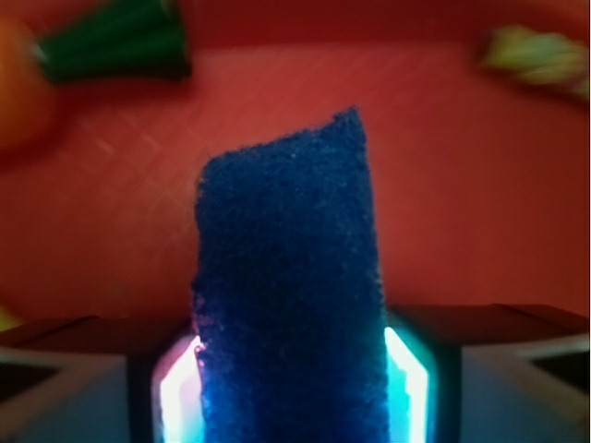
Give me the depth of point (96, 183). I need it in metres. About 0.090 m from the camera.
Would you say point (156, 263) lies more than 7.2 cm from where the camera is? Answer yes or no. yes
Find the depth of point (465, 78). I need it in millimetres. Close to 106 mm.
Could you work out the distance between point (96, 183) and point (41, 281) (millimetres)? It comes to 34 mm.
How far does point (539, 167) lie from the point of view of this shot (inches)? Depth: 4.3 in.
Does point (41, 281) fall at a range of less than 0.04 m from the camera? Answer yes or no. no
